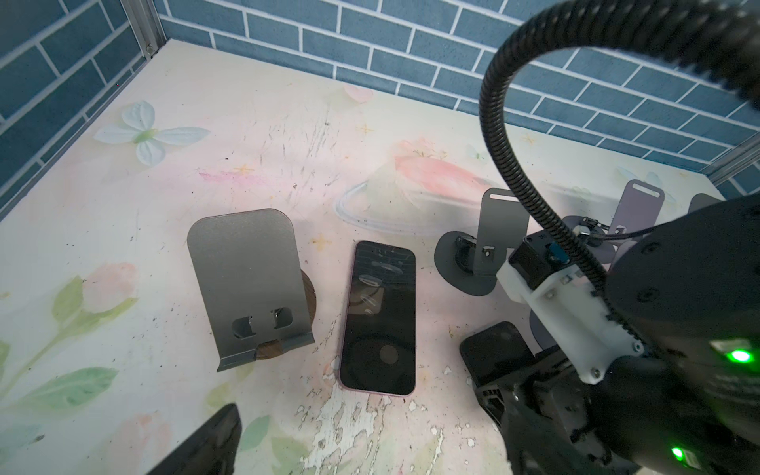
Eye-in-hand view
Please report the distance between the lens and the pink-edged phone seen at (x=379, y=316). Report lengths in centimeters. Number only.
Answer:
27
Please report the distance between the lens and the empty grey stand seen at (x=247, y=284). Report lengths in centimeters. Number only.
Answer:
19
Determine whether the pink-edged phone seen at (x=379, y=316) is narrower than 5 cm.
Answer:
Nope.
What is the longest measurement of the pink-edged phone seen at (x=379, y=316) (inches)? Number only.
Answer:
6
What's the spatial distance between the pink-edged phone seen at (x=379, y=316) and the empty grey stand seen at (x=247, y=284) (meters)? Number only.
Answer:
0.13
